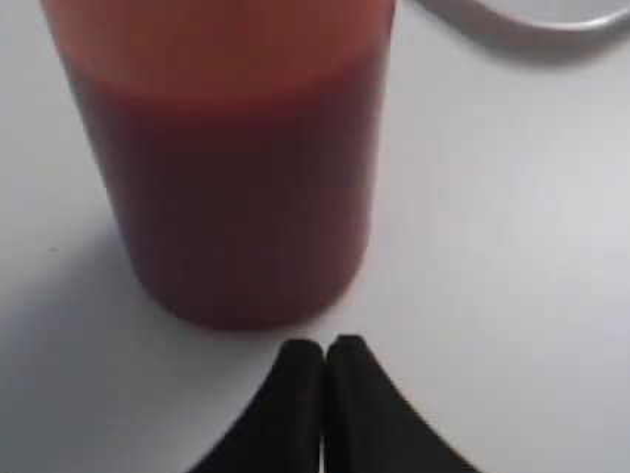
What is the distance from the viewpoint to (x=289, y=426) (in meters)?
0.091

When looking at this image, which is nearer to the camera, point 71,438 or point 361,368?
point 361,368

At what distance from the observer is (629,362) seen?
190 mm

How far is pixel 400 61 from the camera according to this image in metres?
0.261

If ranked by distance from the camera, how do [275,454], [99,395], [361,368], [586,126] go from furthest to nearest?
[586,126] → [99,395] → [361,368] → [275,454]

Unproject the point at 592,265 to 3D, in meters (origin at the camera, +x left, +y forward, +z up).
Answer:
(-0.079, 0.208, -0.008)

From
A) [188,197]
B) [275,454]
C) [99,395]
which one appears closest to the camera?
[275,454]

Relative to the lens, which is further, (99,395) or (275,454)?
(99,395)

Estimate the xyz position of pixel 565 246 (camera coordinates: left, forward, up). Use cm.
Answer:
(-7.3, 21.2, -0.3)

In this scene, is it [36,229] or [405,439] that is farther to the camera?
[36,229]

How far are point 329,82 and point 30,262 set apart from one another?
12.2 centimetres

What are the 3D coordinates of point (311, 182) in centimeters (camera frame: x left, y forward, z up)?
(0.1, 15.2, 1.1)

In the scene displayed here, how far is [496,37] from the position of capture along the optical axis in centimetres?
26.8

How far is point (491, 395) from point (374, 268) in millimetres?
48

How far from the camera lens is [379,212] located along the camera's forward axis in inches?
8.70

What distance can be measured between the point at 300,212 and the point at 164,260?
3.8 cm

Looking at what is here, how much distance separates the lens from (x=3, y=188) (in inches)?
9.03

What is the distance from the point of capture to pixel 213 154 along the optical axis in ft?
0.447

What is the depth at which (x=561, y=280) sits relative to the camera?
205 millimetres

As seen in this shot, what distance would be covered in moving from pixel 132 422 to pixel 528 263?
0.116 meters

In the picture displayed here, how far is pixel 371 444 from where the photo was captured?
8.5 centimetres

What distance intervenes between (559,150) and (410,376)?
0.096 meters
